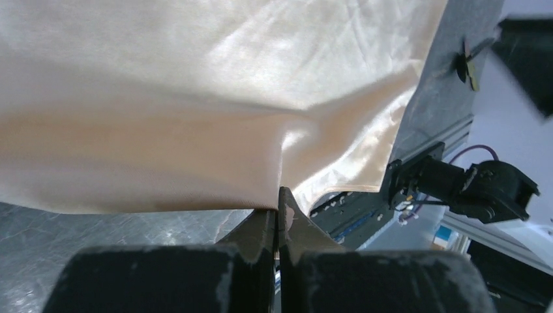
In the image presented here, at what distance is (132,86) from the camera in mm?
145

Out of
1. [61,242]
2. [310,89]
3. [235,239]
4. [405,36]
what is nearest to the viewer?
[235,239]

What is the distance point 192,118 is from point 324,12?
5.32 inches

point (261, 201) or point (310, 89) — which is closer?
point (261, 201)

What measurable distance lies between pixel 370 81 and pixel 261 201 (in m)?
0.231

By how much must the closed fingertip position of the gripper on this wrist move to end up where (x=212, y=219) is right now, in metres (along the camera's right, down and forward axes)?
(-0.049, 0.028, 0.061)

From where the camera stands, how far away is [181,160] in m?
0.165

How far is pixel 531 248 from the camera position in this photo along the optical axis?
15.71 inches

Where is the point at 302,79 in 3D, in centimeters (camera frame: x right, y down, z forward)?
(1.7, -6.3, 22.8)

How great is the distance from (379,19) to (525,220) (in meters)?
0.333

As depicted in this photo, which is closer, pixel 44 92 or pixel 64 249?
pixel 44 92

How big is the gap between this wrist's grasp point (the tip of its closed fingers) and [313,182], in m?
0.126

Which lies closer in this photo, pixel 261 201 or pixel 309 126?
pixel 261 201

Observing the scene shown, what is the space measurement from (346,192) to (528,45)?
0.217 metres

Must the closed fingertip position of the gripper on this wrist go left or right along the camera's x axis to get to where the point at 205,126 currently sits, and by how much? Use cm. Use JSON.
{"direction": "left", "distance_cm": 4.6}

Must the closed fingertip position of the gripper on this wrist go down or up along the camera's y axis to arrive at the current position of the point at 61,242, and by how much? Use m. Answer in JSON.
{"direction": "down", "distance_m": 0.026}

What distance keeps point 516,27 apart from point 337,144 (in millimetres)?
228

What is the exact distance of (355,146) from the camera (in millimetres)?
296

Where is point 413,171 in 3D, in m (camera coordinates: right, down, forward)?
(0.218, 0.023, 0.461)

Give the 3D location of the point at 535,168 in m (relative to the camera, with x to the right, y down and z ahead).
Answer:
(0.569, 0.025, 0.624)

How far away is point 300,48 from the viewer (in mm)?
216

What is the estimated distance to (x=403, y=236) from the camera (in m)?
0.575

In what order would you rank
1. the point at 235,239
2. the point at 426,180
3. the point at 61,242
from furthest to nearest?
the point at 426,180 → the point at 61,242 → the point at 235,239

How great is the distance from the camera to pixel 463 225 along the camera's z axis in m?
0.759

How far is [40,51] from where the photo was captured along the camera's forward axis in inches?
4.56

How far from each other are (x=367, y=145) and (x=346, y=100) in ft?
0.222

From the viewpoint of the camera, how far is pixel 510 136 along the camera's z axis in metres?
0.639
